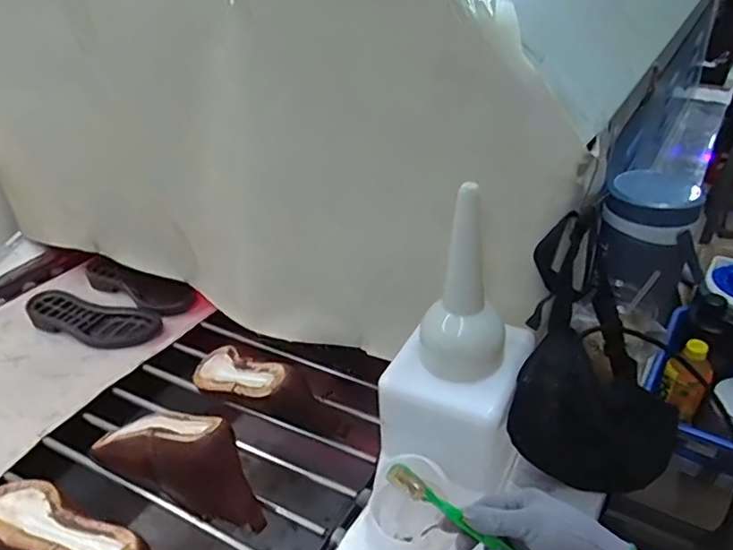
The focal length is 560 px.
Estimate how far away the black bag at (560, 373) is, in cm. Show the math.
Edges: (540, 241), (642, 489)
True span ≈ 28.1 cm
Span in the image = √((642 − 540)² + (489 − 241)²) = 268 px
Distance = focal length × true span / span in the image = 560 × 28.1 / 268 = 58.7 cm
